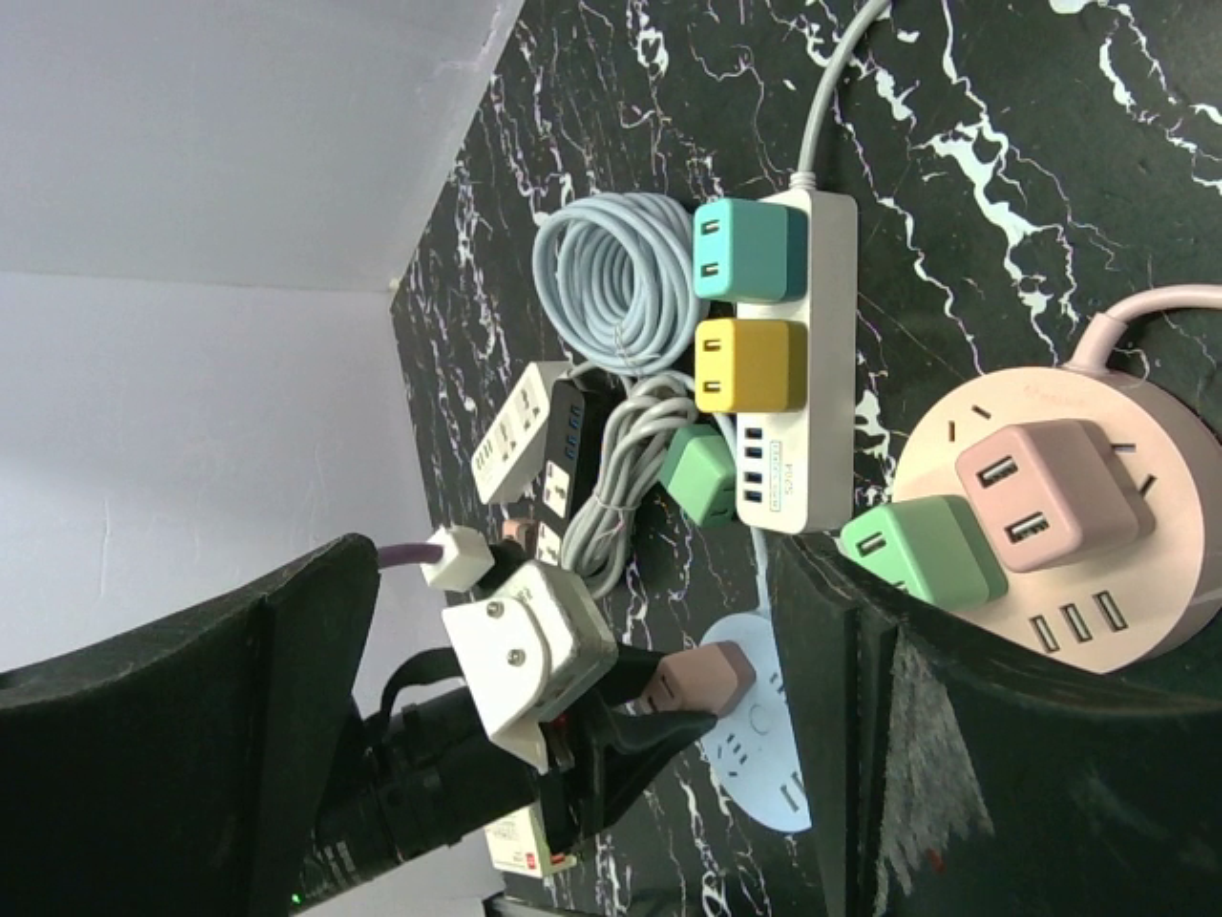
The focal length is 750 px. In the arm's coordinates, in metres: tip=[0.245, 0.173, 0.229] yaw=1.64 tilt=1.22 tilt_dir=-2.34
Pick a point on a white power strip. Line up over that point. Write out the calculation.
White power strip: at (825, 344)
Going straight down, the gripper lands at: (991, 499)
Offset right in the picture ≈ -0.116 m
Offset up in the picture ≈ 0.051 m
Picture right, in the arm's axes = (cos(yaw), sin(yaw)) = (cos(1.64), sin(1.64)) = (-0.069, 0.998)
Picture up, in the arm's axes = (-sin(yaw), cos(yaw)) = (-0.998, -0.069)
Move = offset right × picture right + offset up × picture up = -0.116 × (-0.069, 0.998) + 0.051 × (-0.998, -0.069) = (-0.043, -0.119) m
Goal = tip + move = (0.245, 0.173) + (-0.043, -0.119) = (0.202, 0.054) m
Length of the move = √((-0.043)² + (-0.119)²) = 0.127 m
Already lined up (within 0.02 m)? 0.127 ≥ 0.02, so no
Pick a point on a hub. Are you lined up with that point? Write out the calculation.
Hub: at (764, 767)
Going straight down, the gripper lands at: (991, 499)
Offset right in the picture ≈ -0.137 m
Offset up in the picture ≈ -0.157 m
Picture right, in the arm's axes = (cos(yaw), sin(yaw)) = (cos(1.64), sin(1.64)) = (-0.069, 0.998)
Picture up, in the arm's axes = (-sin(yaw), cos(yaw)) = (-0.998, -0.069)
Move = offset right × picture right + offset up × picture up = -0.137 × (-0.069, 0.998) + (-0.157) × (-0.998, -0.069) = (0.166, -0.126) m
Goal = tip + move = (0.245, 0.173) + (0.166, -0.126) = (0.411, 0.047) m
Length of the move = √(0.166² + (-0.126)²) = 0.208 m
Lined up (within 0.02 m)? 0.208 ≥ 0.02, so no
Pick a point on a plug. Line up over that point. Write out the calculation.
Plug: at (707, 673)
Going straight down, the gripper lands at: (991, 499)
Offset right in the picture ≈ -0.151 m
Offset up in the picture ≈ -0.107 m
Picture right, in the arm's axes = (cos(yaw), sin(yaw)) = (cos(1.64), sin(1.64)) = (-0.069, 0.998)
Picture up, in the arm's axes = (-sin(yaw), cos(yaw)) = (-0.998, -0.069)
Move = offset right × picture right + offset up × picture up = -0.151 × (-0.069, 0.998) + (-0.107) × (-0.998, -0.069) = (0.117, -0.143) m
Goal = tip + move = (0.245, 0.173) + (0.117, -0.143) = (0.362, 0.030) m
Length of the move = √(0.117² + (-0.143)²) = 0.185 m
Already lined up (within 0.02 m)? 0.185 ≥ 0.02, so no
